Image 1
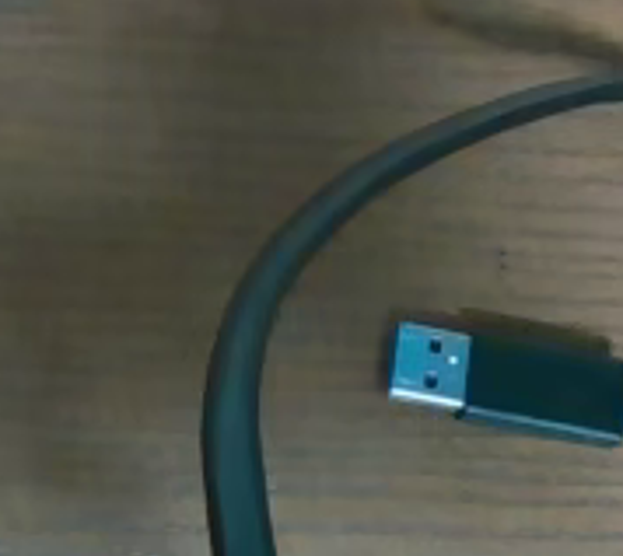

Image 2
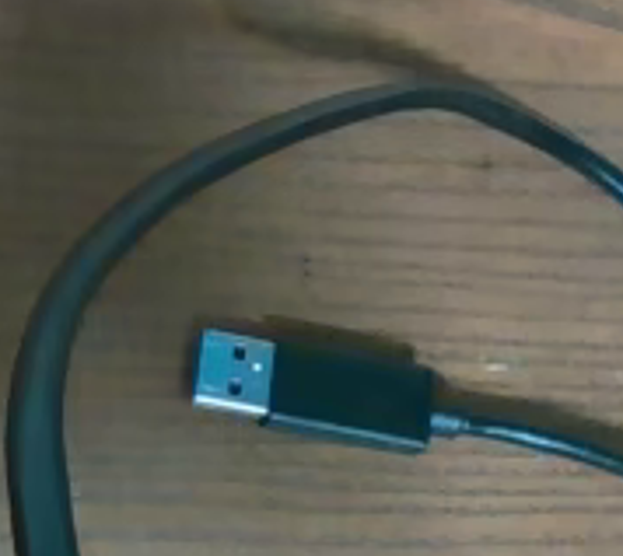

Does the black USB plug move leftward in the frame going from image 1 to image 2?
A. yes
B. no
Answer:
A.
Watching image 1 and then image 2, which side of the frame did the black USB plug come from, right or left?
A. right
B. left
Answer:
A.
